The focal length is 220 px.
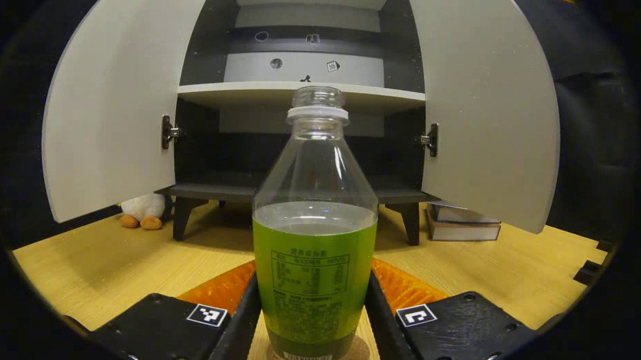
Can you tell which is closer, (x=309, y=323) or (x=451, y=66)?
(x=309, y=323)

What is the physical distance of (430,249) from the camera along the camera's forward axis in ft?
1.271

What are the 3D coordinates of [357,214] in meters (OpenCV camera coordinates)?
(0.015, 0.016, 0.089)

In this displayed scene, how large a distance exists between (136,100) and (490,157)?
0.440 m

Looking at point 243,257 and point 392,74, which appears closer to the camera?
point 243,257

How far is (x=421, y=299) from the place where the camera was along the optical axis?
86 mm

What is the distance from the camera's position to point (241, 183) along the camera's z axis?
0.402m

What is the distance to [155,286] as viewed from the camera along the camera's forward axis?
0.216 metres

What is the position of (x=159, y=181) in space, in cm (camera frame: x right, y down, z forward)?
(-24.5, 0.8, 27.5)

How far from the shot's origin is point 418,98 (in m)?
0.327

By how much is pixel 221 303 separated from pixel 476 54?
1.199 ft

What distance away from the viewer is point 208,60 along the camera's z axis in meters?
0.396

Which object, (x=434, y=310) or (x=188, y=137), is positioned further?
(x=188, y=137)

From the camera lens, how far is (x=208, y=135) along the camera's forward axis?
46.3 centimetres

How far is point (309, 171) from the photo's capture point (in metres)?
0.091

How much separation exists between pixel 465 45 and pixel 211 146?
563 millimetres

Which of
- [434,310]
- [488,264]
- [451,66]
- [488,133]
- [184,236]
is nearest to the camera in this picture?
[434,310]

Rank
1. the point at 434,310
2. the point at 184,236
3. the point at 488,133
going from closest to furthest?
1. the point at 434,310
2. the point at 488,133
3. the point at 184,236

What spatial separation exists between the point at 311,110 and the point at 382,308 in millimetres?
109

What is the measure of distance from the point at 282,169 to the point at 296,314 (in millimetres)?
79

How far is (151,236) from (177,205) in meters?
0.129

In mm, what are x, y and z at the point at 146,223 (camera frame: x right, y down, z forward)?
(-377, 118, 365)

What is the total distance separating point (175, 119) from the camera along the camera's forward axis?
301mm
